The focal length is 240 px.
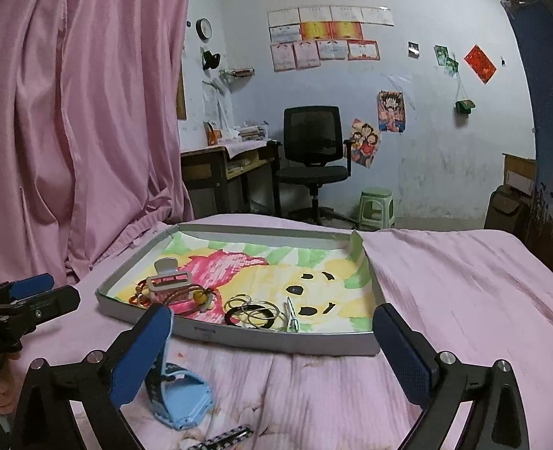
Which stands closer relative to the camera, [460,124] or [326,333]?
[326,333]

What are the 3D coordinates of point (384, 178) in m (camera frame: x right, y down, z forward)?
(0.952, -0.418, 1.943)

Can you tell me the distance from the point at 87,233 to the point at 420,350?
851 mm

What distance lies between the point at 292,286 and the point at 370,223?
1674mm

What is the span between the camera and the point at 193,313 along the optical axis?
0.260 m

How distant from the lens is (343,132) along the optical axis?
74.78 inches

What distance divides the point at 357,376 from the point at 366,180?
2.010m

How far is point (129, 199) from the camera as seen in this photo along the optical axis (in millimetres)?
791

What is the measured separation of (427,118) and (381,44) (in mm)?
767

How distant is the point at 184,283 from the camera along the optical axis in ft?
0.904

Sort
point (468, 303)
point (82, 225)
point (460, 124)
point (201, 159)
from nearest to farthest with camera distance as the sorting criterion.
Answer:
1. point (468, 303)
2. point (82, 225)
3. point (201, 159)
4. point (460, 124)

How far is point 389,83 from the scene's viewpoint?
64.68 inches

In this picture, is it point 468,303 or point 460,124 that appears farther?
point 460,124

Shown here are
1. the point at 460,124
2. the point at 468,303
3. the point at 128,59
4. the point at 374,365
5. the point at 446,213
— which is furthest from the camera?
the point at 446,213

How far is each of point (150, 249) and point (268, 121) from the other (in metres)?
1.884

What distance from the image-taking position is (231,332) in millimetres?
209

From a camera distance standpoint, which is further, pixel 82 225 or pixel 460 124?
pixel 460 124

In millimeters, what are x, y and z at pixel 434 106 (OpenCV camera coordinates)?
(1396, -1057, 1598)

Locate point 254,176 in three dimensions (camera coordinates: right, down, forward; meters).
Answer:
(-0.200, -0.446, 2.204)

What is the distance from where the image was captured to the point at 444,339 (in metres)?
0.196

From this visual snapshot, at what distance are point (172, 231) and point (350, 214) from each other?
1.888m

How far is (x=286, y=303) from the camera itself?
0.288 meters

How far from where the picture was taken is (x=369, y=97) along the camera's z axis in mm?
1737
